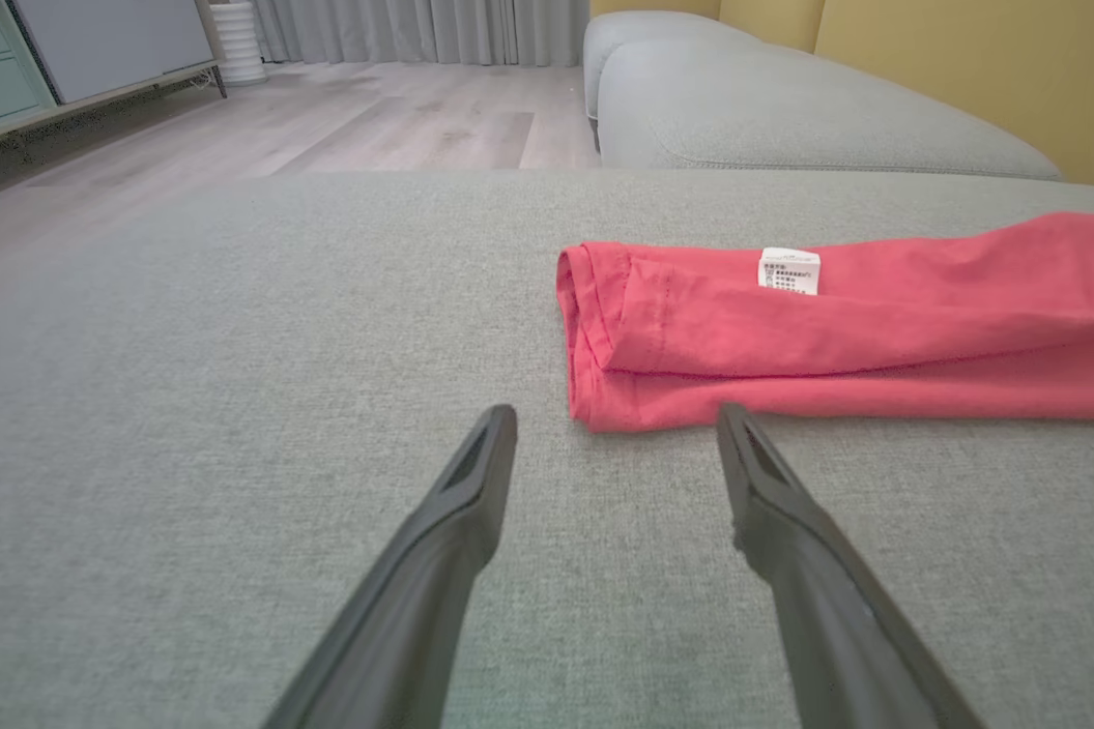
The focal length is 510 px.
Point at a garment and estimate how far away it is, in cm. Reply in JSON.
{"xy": [1075, 316], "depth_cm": 18.8}
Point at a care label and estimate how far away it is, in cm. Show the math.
Position in the image: (790, 266)
Endpoints: (759, 265), (819, 275)
Apparent size = sqrt((819 - 759)**2 + (275 - 265)**2) = 61 px
Physical size ~ 2.6 cm
Depth = focal length * physical size / apparent size = 510 * 2.6 / 61 = 21.7 cm
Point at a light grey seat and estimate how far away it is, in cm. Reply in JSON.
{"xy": [749, 106], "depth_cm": 67.4}
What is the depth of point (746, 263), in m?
0.224
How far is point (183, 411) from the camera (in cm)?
18.1
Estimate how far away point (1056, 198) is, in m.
0.373
